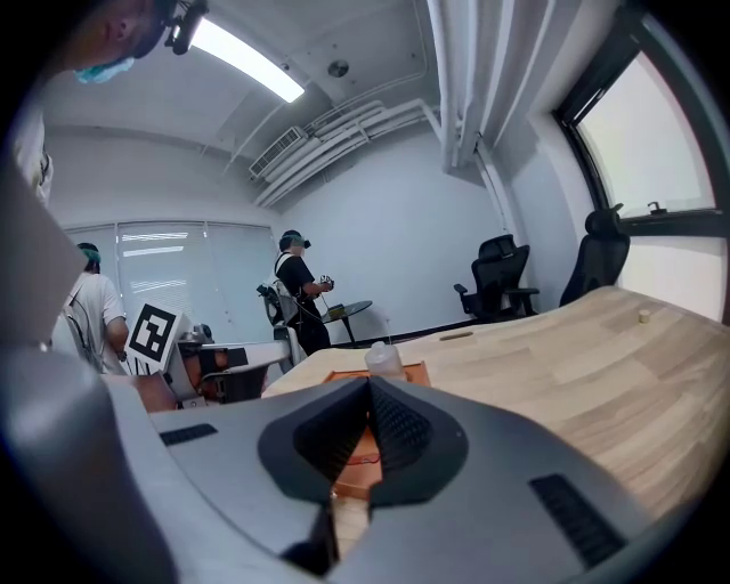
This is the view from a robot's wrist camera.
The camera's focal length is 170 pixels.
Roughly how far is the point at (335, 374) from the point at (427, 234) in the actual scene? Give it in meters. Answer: 1.97 m
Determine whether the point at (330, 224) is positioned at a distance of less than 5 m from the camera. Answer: Yes
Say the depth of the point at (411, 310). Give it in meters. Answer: 2.23 m
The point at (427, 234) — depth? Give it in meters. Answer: 1.98 m
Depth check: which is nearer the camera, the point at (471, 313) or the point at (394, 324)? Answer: The point at (471, 313)
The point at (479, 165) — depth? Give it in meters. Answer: 1.36 m
